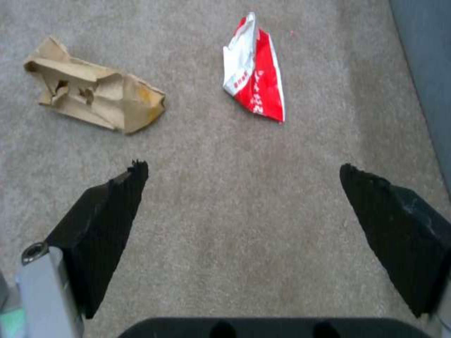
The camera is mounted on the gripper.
How wide is the bag, so I know how far to open the claw?
Options: 3.8 cm | 7.8 cm | 33.4 cm | 16.2 cm
=> 7.8 cm
Tell me how far into the scene the packet sits, measured from the camera.
Options: 77.7 cm | 36.2 cm
=> 36.2 cm
